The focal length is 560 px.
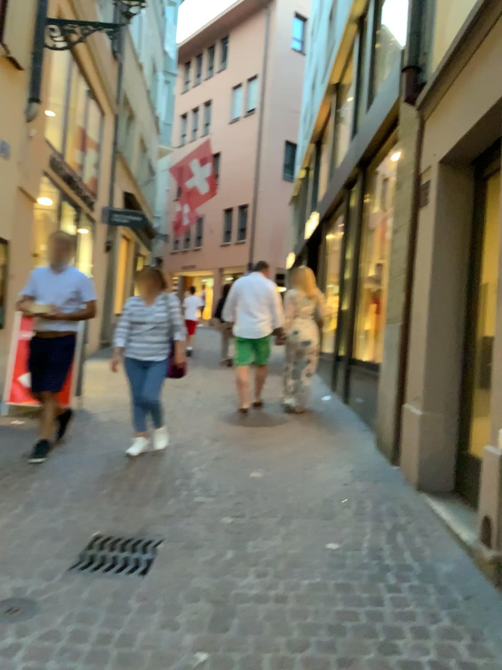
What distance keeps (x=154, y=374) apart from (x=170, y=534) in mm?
1725

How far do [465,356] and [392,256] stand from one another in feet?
4.09

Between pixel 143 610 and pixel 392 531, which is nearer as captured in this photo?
pixel 143 610

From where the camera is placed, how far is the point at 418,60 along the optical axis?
4324mm

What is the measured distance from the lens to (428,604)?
2.35 metres

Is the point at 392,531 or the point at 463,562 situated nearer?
the point at 463,562

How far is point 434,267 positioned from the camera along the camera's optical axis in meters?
4.04

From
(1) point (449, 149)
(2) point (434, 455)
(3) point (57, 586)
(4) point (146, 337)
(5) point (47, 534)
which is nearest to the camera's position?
(3) point (57, 586)

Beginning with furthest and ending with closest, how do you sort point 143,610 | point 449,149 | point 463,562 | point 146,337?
1. point 146,337
2. point 449,149
3. point 463,562
4. point 143,610

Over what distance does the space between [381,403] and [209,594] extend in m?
2.81

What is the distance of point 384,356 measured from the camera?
482cm

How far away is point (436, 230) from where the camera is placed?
13.3 ft

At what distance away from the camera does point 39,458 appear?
4098mm

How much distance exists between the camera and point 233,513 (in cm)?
332

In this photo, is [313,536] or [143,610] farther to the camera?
[313,536]

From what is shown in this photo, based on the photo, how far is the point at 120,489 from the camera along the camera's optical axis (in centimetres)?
363

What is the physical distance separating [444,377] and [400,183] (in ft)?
5.73

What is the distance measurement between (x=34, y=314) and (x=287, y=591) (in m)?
2.93

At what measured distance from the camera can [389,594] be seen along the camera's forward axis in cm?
242

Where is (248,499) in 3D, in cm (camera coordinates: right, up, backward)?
(-1, -109, -353)

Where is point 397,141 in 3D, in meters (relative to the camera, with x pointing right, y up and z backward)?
(1.29, 1.62, -4.88)

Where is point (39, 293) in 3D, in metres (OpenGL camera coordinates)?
(-1.64, 0.27, -4.34)

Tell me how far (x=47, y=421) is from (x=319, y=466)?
215 cm
